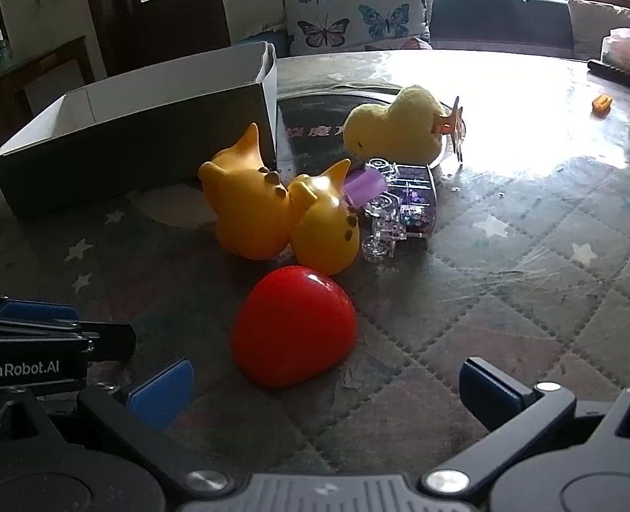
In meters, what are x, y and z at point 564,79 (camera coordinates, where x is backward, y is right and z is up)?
(-0.487, 0.366, 0.266)

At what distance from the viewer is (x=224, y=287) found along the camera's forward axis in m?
0.23

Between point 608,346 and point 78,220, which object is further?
point 78,220

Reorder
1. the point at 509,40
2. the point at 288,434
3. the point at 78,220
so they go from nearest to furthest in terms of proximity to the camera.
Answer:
the point at 288,434 → the point at 78,220 → the point at 509,40

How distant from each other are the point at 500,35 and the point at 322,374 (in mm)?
2022

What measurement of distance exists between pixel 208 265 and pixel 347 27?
65.00 inches

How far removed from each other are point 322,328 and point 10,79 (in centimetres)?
290.7

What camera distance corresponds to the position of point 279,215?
0.22 m

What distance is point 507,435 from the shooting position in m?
0.07

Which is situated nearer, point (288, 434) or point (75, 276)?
point (288, 434)

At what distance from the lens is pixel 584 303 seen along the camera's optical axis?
0.608 feet

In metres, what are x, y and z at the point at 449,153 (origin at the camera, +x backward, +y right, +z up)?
(-0.324, 0.111, 0.086)

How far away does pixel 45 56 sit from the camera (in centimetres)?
194.7

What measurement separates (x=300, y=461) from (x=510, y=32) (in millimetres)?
2073

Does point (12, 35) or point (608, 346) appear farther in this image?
point (12, 35)

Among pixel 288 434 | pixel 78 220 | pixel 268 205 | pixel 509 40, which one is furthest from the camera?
pixel 509 40

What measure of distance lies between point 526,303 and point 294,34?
1.76 meters

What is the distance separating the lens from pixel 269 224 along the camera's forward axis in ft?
0.73

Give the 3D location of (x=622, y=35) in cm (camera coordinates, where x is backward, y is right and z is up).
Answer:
(-49.2, 53.5, 39.6)

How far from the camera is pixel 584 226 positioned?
233 mm

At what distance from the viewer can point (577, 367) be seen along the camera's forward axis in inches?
6.23

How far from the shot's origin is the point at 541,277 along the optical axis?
20.5 cm

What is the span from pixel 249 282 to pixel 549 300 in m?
0.17
